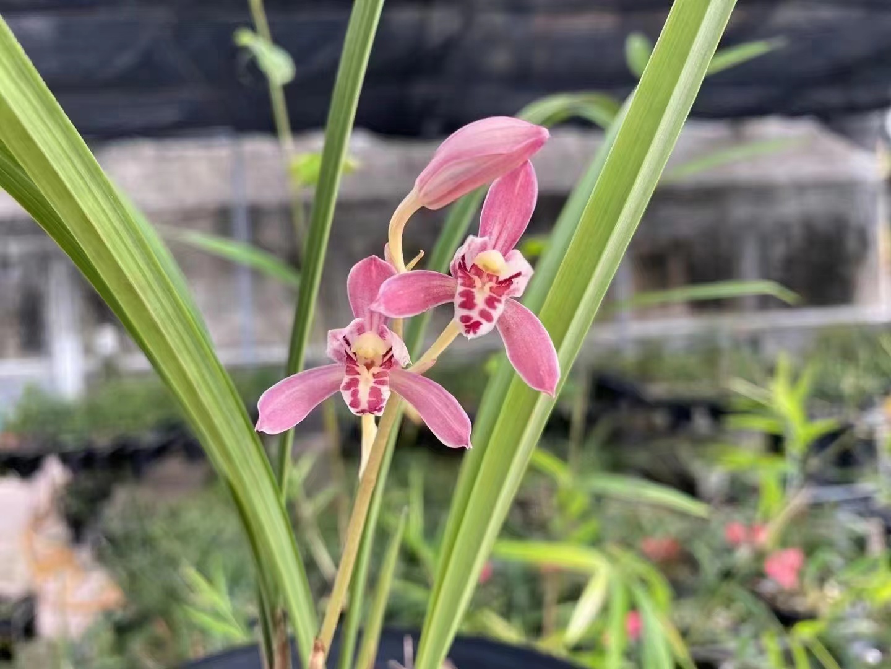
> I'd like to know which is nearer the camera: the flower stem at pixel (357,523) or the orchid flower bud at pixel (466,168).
orchid flower bud
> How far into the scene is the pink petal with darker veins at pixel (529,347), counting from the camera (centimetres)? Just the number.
16.1
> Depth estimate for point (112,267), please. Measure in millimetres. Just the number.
155
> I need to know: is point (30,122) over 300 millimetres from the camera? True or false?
False.
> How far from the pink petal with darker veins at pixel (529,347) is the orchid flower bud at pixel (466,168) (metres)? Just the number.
0.039
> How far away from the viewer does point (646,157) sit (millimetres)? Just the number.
166
